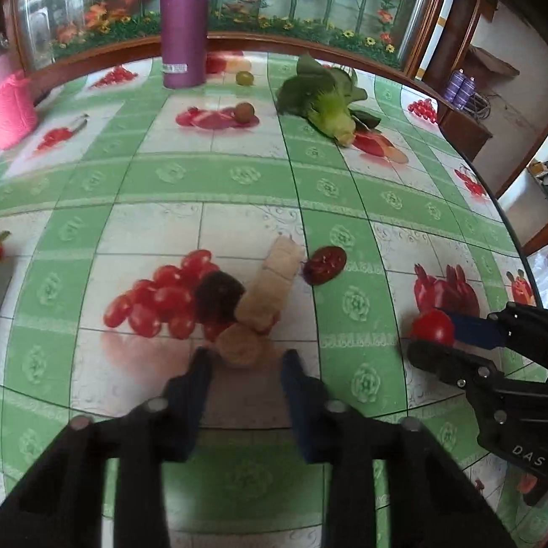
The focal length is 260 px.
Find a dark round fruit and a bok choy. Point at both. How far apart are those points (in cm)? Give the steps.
Dark round fruit: pixel (217, 295), depth ≈ 12.2 cm
Bok choy: pixel (327, 99), depth ≈ 20.5 cm
Gap in the image plane ≈ 22.3 cm
Depth gap = 20.5 − 12.2 = 8.3 cm
Straight-line distance = √(gap in the image plane² + depth gap²) = √(22.3² + 8.3²) = 23.8 cm
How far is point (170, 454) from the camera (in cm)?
6.4
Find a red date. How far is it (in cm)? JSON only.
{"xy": [324, 265], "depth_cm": 14.2}
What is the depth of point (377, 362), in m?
0.13
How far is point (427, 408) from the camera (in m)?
0.12
